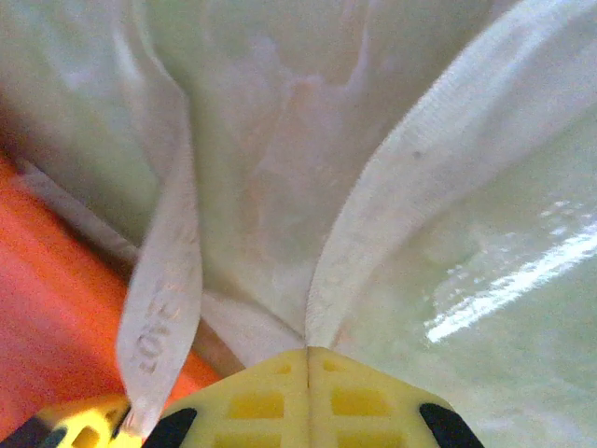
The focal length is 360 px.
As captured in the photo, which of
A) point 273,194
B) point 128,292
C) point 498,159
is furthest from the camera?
point 128,292

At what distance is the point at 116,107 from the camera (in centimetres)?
11.0

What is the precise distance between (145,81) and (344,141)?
59mm

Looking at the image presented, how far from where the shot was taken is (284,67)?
0.283 feet

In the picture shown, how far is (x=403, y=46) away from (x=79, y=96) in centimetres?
9.8

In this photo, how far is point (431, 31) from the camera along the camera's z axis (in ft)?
0.24

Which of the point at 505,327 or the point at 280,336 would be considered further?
the point at 280,336

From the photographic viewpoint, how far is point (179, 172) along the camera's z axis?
0.11m

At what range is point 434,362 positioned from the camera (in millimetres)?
113

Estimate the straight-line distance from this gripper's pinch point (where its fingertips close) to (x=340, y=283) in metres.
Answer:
0.03

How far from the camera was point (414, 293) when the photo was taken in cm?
10.4

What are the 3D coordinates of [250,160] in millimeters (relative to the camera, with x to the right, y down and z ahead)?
(-14, -18, 102)

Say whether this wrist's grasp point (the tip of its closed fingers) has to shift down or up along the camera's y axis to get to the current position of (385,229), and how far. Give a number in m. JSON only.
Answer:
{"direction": "up", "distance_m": 0.035}

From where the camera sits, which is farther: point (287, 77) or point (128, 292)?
point (128, 292)

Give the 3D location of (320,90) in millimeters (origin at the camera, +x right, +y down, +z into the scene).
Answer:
(5, -32, 86)

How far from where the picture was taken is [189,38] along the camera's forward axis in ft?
0.30

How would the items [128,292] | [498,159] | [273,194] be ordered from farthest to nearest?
[128,292]
[273,194]
[498,159]

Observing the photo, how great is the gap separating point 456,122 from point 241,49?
0.175 feet

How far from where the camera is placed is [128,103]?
10.7cm

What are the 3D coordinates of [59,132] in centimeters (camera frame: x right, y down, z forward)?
(-8.3, -3.2, 12.3)

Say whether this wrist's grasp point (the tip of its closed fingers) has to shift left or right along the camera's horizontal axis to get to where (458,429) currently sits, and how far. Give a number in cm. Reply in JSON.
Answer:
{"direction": "right", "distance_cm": 2.3}

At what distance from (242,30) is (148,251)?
75 millimetres

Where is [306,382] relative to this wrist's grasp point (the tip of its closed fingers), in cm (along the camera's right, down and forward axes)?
(-0.1, -0.5, -2.0)

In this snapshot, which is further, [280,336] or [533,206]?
[280,336]

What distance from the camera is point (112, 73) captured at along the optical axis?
0.10 meters

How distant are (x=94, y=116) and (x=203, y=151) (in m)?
0.04
